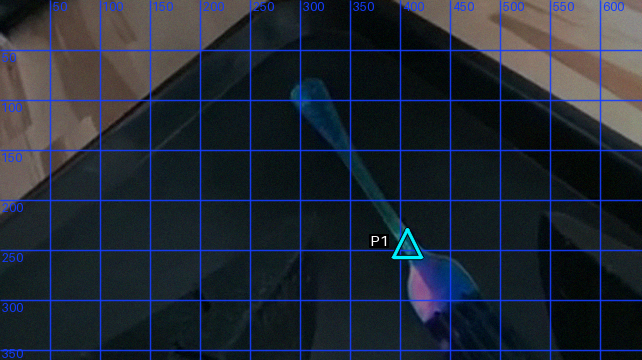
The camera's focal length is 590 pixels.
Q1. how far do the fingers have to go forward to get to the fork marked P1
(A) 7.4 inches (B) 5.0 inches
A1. B

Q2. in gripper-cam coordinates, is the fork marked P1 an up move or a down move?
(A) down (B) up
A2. A

